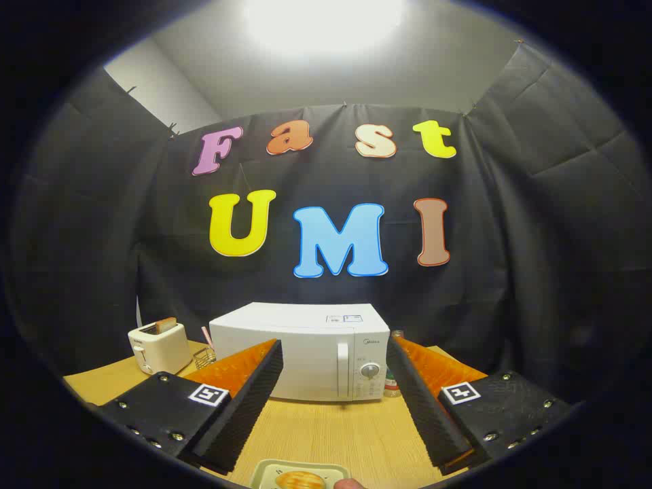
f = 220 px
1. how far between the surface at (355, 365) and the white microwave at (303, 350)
approximately 4.2 inches
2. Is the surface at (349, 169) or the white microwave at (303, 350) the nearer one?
the white microwave at (303, 350)
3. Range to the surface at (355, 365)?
approximately 14.7 inches
